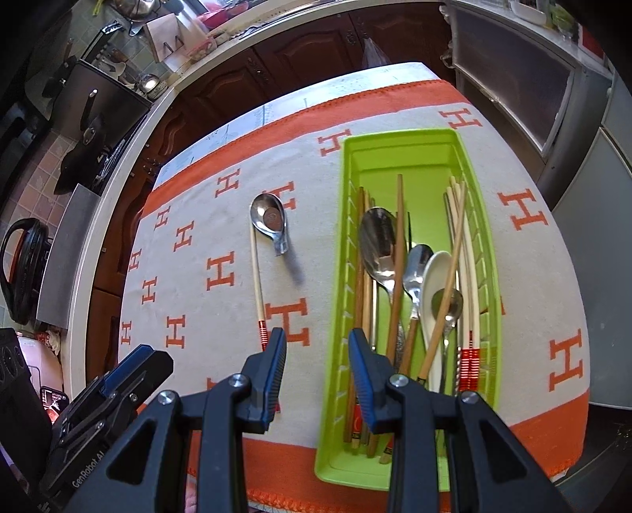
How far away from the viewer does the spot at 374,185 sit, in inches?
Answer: About 9.2in.
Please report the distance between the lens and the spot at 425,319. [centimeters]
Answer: Depth: 16.6cm.
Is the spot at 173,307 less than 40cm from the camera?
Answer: yes
